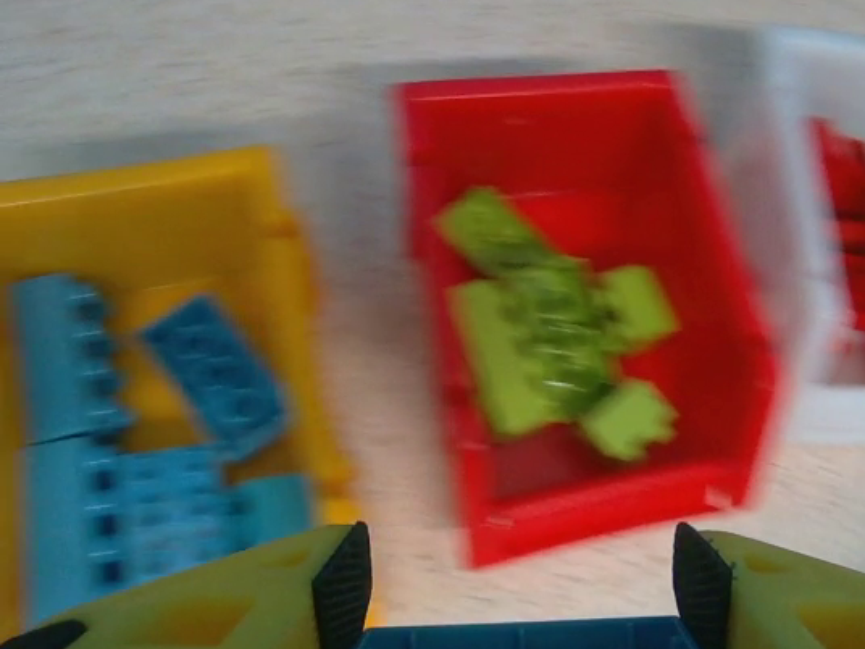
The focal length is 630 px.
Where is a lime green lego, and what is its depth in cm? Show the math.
Location: (633, 418)
Edge pixels: (601, 451), (662, 396)
Size in the image = sqrt((662 - 601)^2 + (451 - 396)^2) = 82 px
Real size: about 3.5 cm
Distance from the camera = focal length * real size / size in the image = 630 * 3.5 / 82 = 26.9 cm
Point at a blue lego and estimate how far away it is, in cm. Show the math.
Location: (234, 396)
Edge pixels: (176, 310), (267, 445)
Size in the image = sqrt((267 - 176)^2 + (445 - 310)^2) = 163 px
Real size: about 6.6 cm
Distance from the camera = focal length * real size / size in the image = 630 * 6.6 / 163 = 25.5 cm
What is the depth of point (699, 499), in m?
0.25
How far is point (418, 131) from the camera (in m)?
0.23
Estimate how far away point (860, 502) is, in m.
0.30
